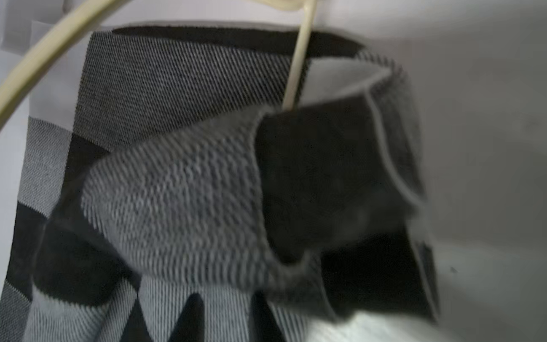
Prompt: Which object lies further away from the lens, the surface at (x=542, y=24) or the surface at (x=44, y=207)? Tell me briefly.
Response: The surface at (x=44, y=207) lies farther out.

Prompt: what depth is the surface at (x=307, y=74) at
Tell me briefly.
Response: Its depth is about 12.6 centimetres.

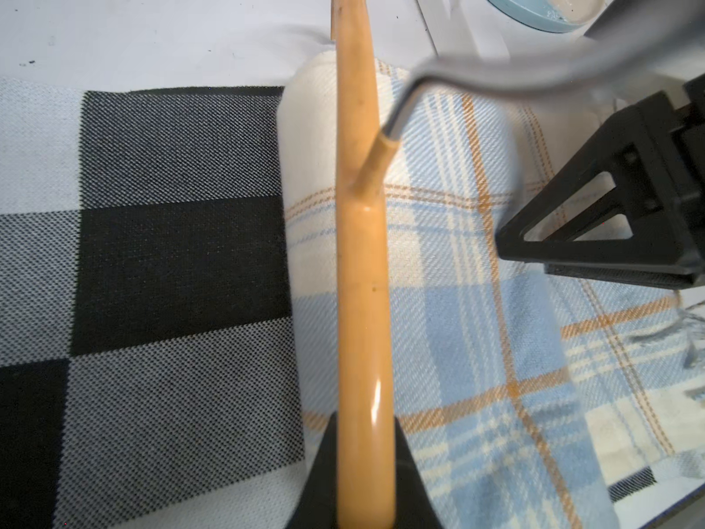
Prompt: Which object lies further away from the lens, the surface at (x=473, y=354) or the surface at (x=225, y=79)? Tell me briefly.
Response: The surface at (x=225, y=79) lies farther out.

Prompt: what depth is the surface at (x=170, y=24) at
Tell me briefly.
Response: Its depth is about 22.2 centimetres.

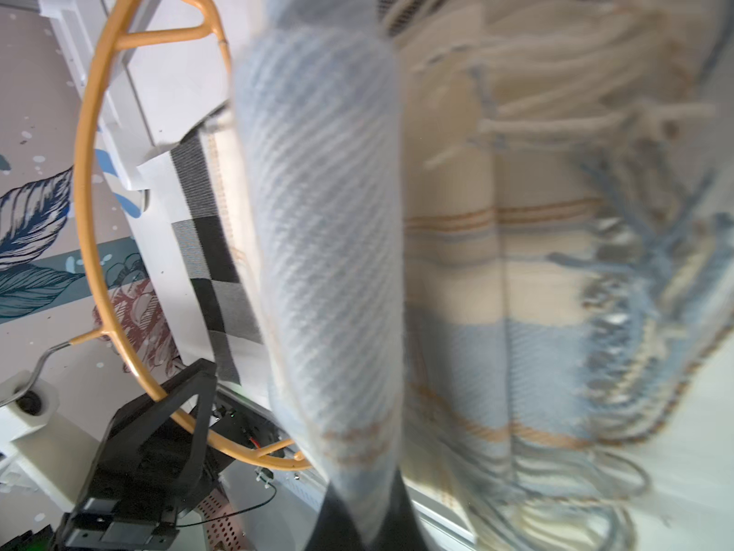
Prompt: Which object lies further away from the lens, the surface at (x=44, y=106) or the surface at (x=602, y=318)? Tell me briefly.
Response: The surface at (x=44, y=106) lies farther out.

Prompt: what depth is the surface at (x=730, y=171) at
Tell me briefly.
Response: Its depth is about 9.3 centimetres.

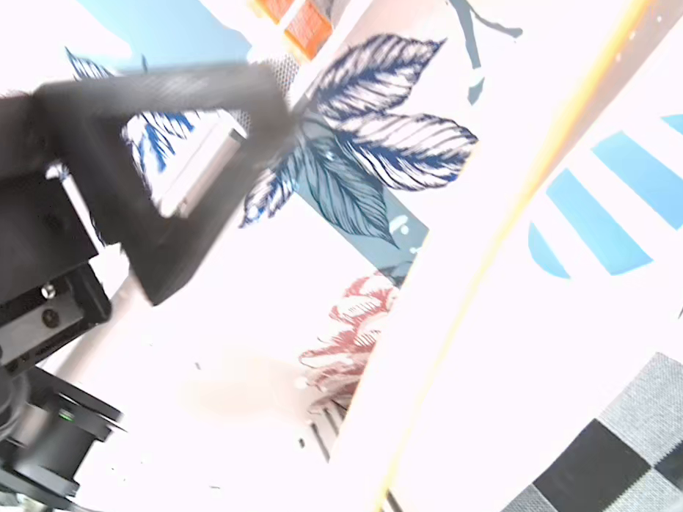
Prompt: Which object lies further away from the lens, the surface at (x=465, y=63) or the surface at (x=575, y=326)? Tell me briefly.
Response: The surface at (x=465, y=63) lies farther out.

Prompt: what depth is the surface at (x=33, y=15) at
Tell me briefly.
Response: Its depth is about 50.3 centimetres.

